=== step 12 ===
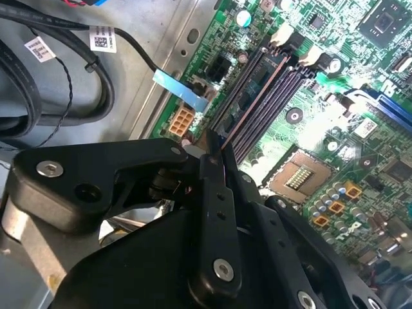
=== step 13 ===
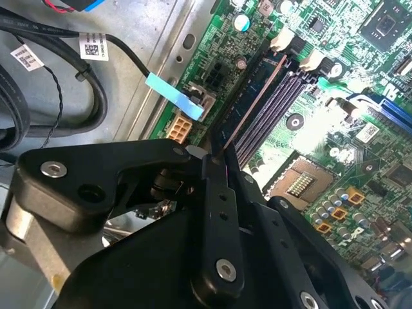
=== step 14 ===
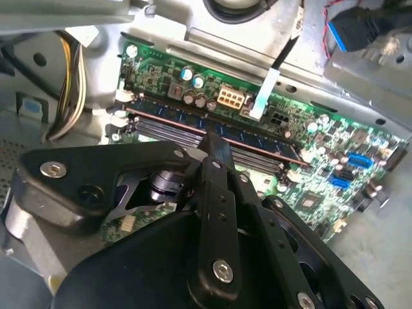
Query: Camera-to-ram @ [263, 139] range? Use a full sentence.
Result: The camera is separated from the ram @ [263, 139] by 199 mm.
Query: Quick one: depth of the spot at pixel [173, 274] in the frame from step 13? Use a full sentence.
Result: Judging by eye, the spot at pixel [173, 274] in the frame from step 13 is 64 mm from the camera.
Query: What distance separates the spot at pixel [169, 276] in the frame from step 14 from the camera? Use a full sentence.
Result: In camera coordinates, the spot at pixel [169, 276] in the frame from step 14 has a depth of 63 mm.
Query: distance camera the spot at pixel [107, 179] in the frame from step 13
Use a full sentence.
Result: In camera coordinates, the spot at pixel [107, 179] in the frame from step 13 has a depth of 76 mm.
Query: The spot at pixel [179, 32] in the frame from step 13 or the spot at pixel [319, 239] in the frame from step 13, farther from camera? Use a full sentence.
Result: Of the spot at pixel [179, 32] in the frame from step 13 and the spot at pixel [319, 239] in the frame from step 13, the one sitting further away is the spot at pixel [179, 32] in the frame from step 13.
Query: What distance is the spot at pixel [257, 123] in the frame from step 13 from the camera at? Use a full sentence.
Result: The photo places the spot at pixel [257, 123] in the frame from step 13 at a depth of 164 mm.
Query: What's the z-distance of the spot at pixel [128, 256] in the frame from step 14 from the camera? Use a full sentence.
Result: The range from the camera to the spot at pixel [128, 256] in the frame from step 14 is 63 mm.
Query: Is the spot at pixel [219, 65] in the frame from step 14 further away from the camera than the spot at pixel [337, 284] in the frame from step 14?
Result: yes
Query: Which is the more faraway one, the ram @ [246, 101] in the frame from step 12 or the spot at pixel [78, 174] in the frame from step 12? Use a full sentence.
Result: Between the ram @ [246, 101] in the frame from step 12 and the spot at pixel [78, 174] in the frame from step 12, the more distant from the lens is the ram @ [246, 101] in the frame from step 12.
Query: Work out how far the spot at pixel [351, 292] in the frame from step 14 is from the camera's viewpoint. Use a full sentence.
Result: From where the picture was taken, the spot at pixel [351, 292] in the frame from step 14 is about 78 mm away.
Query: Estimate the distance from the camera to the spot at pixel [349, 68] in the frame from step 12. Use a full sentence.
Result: The range from the camera to the spot at pixel [349, 68] in the frame from step 12 is 160 mm.
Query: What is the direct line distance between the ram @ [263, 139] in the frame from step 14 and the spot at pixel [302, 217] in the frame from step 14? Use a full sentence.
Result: The segment joining the ram @ [263, 139] in the frame from step 14 and the spot at pixel [302, 217] in the frame from step 14 has a length of 107 mm.
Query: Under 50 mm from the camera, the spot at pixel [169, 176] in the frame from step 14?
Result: no
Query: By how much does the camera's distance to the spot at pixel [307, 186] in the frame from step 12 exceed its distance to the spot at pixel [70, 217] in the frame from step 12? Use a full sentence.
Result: Relative to the spot at pixel [70, 217] in the frame from step 12, the spot at pixel [307, 186] in the frame from step 12 is further back by 142 mm.
